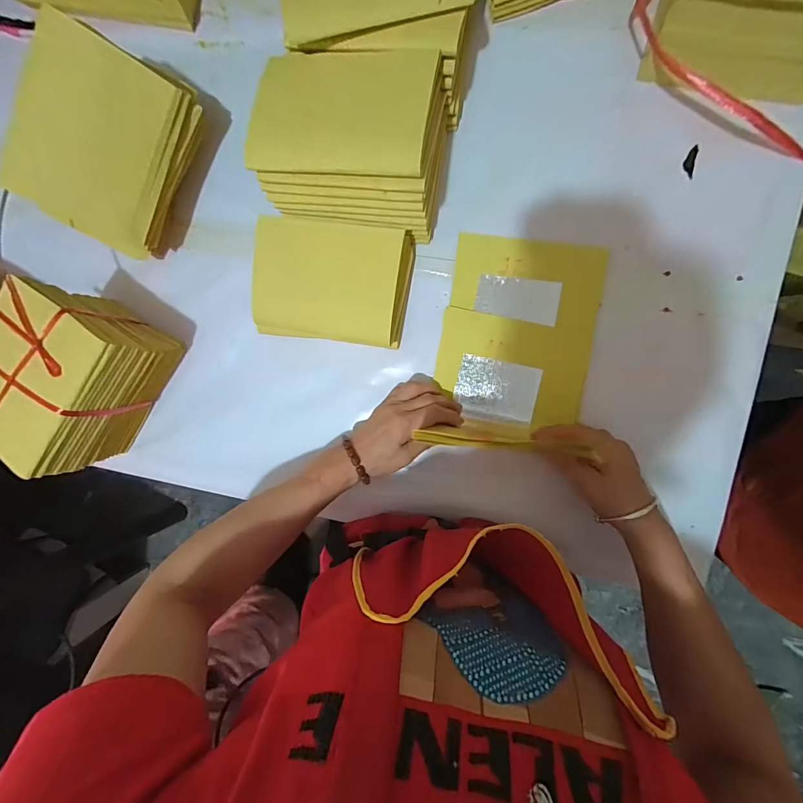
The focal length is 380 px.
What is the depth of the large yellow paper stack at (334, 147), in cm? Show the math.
Edge pixels: (244, 147), (447, 147)
True size ≈ 20.2 cm
Size in pixels = 447 - 244 = 203 px
Distance from the camera = focal length × true size / size in pixels = 380 × 20.2 / 203 = 37.8 cm
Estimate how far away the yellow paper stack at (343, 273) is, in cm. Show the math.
Edge pixels: (251, 274), (409, 293)
True size ≈ 17.2 cm
Size in pixels = √((409 - 251)² + (293 - 274)²) = 159 px
Distance from the camera = focal length × true size / size in pixels = 380 × 17.2 / 159 = 41.1 cm
